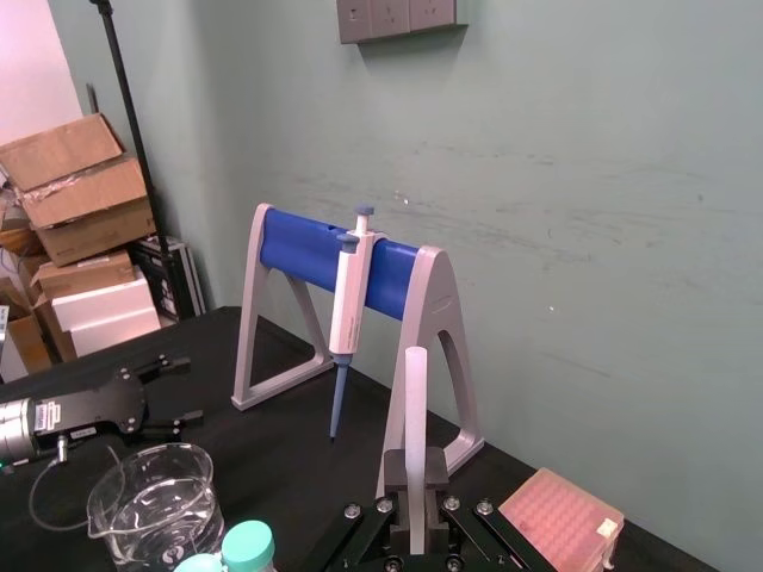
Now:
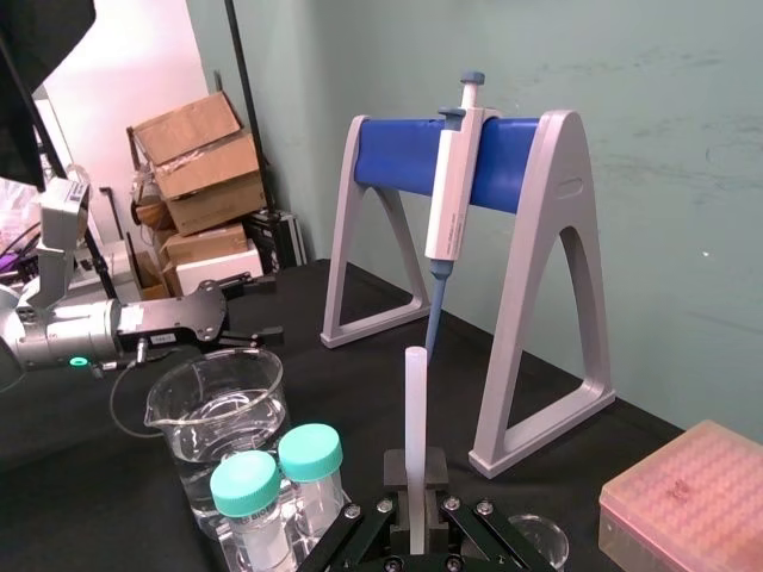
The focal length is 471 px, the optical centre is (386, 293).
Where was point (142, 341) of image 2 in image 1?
[62, 438]
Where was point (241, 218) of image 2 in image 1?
[126, 245]
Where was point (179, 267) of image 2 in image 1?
[55, 301]
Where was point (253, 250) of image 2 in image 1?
[141, 279]
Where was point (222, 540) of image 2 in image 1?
out of view
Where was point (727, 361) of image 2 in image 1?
[570, 392]
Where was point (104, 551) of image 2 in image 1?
out of view
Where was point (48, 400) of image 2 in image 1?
out of view
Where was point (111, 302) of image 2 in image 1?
[26, 402]
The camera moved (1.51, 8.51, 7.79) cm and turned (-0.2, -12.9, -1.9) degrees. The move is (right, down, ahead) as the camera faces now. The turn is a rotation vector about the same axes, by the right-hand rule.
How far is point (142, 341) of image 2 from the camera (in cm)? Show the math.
Same point in image 1: (62, 438)
Lens distortion: small
Without the rotation = (62, 438) rotated by (0.2, 12.9, 1.9) degrees = (196, 412)
Disparity in y = 412 - 341 = 71 px
Pixels from centre = 412 - 293 = 119 px
Depth = (focal length * move down - pixels from centre * move ahead) / disparity = (471 * 8.51 - 119 * 7.79) / 71 = (4008.21 - 927.01) / 71 = 3081.2 / 71 = 43.4 cm
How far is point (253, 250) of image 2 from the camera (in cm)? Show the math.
Same point in image 1: (141, 279)
Lens distortion: small
Without the rotation = (141, 279) rotated by (0.2, 12.9, 1.9) degrees = (264, 273)
Disparity in y = 273 - 250 = 23 px
Pixels from centre = 273 - 293 = -20 px
Depth = (focal length * move down - pixels from centre * move ahead) / disparity = (471 * 8.51 - (-20) * 7.79) / 23 = (4008.21 - (-155.8)) / 23 = 4164.01 / 23 = 181.0 cm
